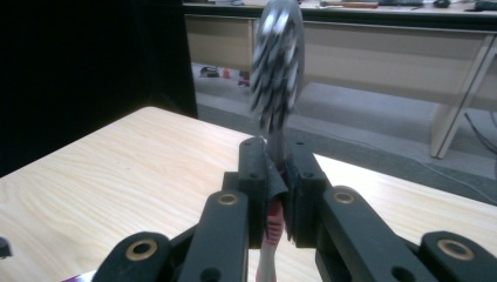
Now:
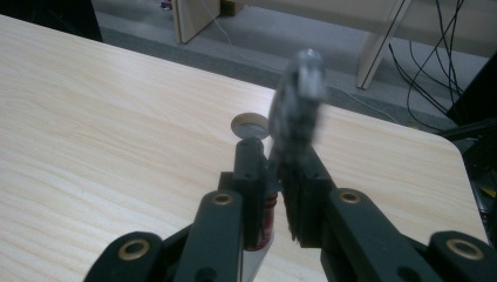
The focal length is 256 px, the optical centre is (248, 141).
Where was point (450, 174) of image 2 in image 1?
out of view
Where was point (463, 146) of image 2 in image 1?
out of view
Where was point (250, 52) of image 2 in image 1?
[316, 121]
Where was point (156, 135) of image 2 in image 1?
hidden
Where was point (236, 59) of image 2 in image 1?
[303, 128]
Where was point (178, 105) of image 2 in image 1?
hidden
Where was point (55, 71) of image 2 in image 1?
[196, 148]
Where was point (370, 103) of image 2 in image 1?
[449, 174]
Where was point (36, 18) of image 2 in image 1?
[152, 99]
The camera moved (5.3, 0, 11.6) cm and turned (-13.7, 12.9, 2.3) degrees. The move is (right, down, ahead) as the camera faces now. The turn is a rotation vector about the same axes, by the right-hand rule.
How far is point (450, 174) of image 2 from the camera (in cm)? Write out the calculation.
Same point in image 1: out of view, so can't triangulate
Depth by eye ≈ 28.3 cm
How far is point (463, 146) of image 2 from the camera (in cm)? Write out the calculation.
Same point in image 1: out of view, so can't triangulate
Depth by eye ≈ 116.7 cm
